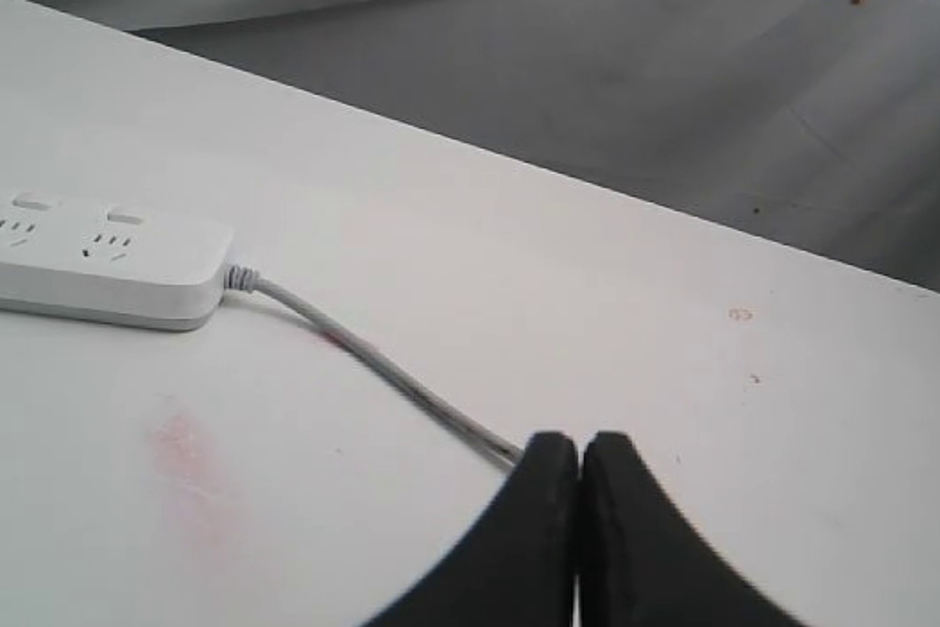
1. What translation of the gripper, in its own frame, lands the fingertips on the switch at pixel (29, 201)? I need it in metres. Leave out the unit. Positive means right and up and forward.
[-0.262, -0.038, 0.328]
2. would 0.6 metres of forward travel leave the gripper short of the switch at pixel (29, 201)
no
